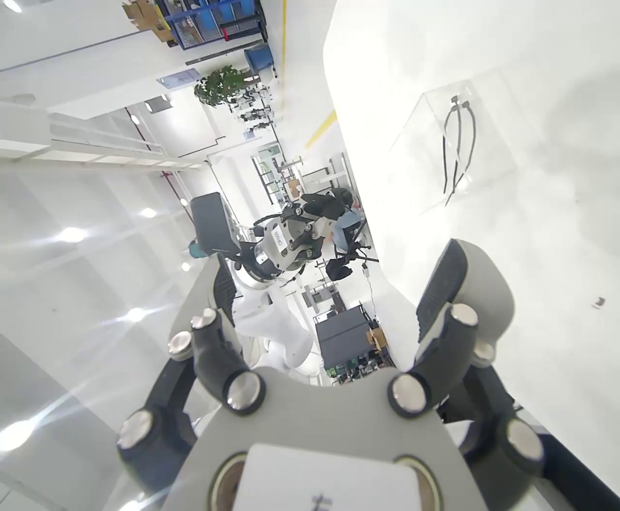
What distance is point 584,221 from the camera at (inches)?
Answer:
6 in
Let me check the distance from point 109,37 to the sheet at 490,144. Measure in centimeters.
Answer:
607 cm
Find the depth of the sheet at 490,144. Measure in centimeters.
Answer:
19 cm
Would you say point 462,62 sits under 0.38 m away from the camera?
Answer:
yep
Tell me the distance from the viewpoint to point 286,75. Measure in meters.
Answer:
4.00 m
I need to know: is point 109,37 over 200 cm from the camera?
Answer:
yep
